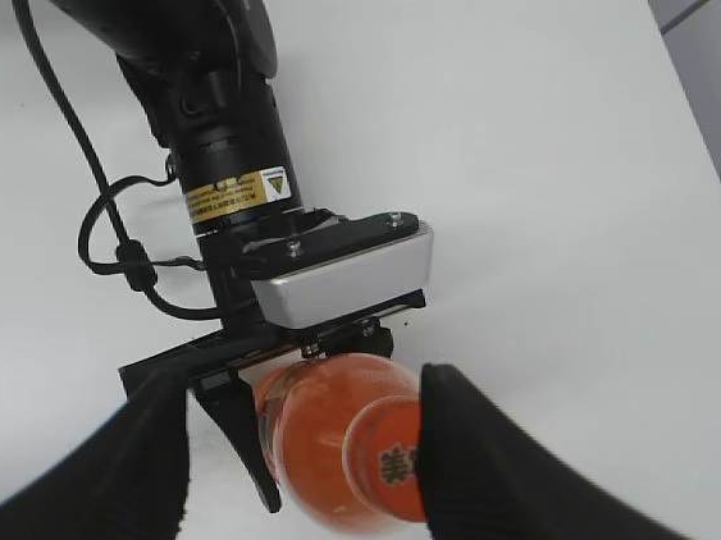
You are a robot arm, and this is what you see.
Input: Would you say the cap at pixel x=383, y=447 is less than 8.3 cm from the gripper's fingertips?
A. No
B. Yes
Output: B.
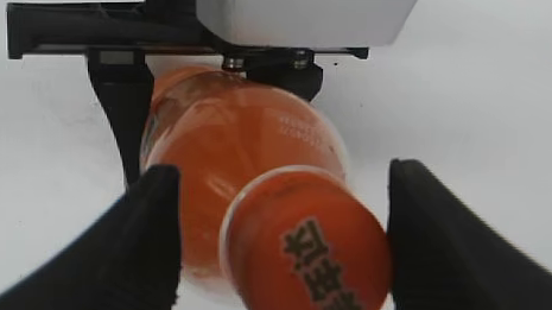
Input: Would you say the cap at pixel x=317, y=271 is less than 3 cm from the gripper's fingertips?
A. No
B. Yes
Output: B.
